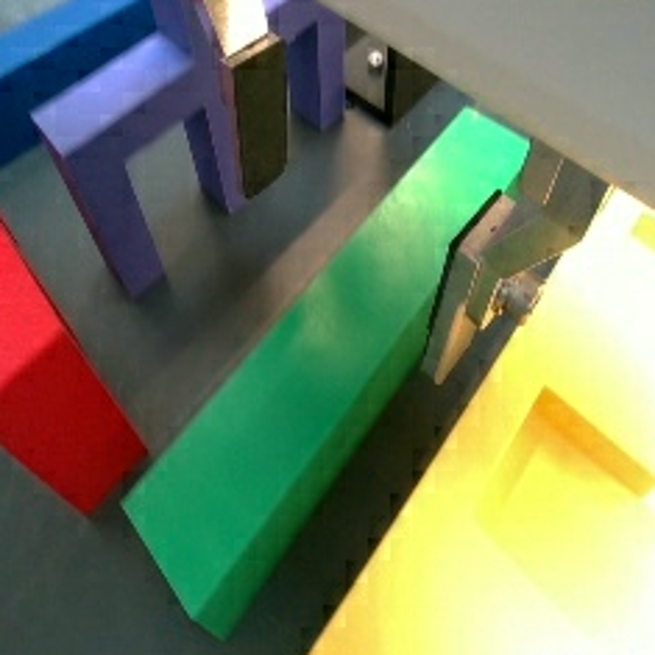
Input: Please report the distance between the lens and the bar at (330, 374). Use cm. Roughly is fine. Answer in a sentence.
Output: The range from the camera to the bar at (330, 374) is 15 centimeters.
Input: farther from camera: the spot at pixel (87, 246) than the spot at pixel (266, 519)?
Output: yes
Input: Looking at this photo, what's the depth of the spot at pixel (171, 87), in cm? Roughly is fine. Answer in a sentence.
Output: The spot at pixel (171, 87) has a depth from the camera of 18 centimeters.
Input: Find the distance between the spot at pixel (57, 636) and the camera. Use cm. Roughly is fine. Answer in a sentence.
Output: The range from the camera to the spot at pixel (57, 636) is 15 centimeters.
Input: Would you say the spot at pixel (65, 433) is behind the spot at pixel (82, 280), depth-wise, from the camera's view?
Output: no
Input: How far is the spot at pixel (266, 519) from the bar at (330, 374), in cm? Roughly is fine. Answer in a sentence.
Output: The vector from the spot at pixel (266, 519) to the bar at (330, 374) has a length of 4 centimeters.
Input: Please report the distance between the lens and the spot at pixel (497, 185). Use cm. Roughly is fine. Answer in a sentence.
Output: From the look of it, the spot at pixel (497, 185) is 19 centimeters from the camera.
